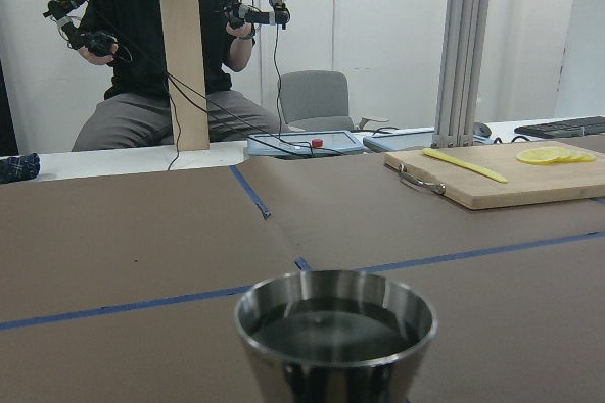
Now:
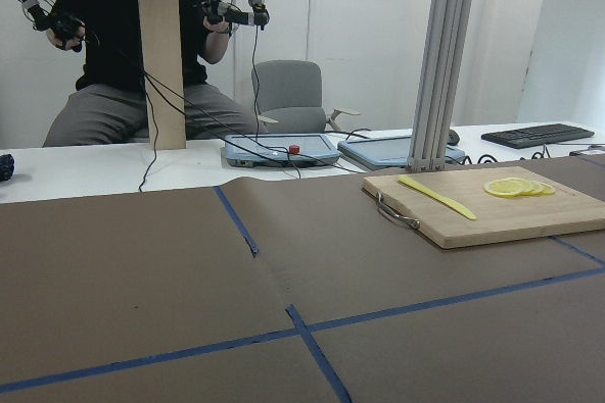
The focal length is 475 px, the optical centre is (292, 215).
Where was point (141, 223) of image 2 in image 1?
[152, 195]
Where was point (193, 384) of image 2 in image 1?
[188, 325]
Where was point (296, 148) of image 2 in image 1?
[319, 142]
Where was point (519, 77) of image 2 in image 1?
[553, 76]
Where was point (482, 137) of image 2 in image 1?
[516, 130]
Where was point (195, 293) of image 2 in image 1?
[200, 249]
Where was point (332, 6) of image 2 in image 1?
[357, 16]
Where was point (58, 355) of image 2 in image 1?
[49, 301]
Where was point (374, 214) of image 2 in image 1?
[396, 184]
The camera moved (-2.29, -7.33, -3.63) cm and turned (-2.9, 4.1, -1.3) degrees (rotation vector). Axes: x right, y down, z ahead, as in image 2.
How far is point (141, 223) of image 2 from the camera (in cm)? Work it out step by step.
Same point in image 1: (152, 195)
Lens distortion: small
Corrected for the turn = (152, 195) rotated by (2.9, -4.1, 1.3) degrees = (114, 166)
Parallax in y = 166 - 223 = -57 px
Pixels from centre = 166 - 215 = -49 px
Depth = (focal length * move down - pixels from centre * move ahead) / parallax = (475 * (-7.33) - (-49) * (-3.63)) / (-57) = (-3481.75 - 177.87) / (-57) = -3659.62 / (-57) = 64.2 cm
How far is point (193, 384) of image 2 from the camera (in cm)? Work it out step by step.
Same point in image 1: (188, 325)
Lens distortion: small
Corrected for the turn = (188, 325) rotated by (2.9, -4.1, 1.3) degrees = (151, 299)
Parallax in y = 299 - 384 = -85 px
Pixels from centre = 299 - 215 = 84 px
Depth = (focal length * move down - pixels from centre * move ahead) / parallax = (475 * (-7.33) - 84 * (-3.63)) / (-85) = (-3481.75 - (-304.92)) / (-85) = -3176.83 / (-85) = 37.4 cm
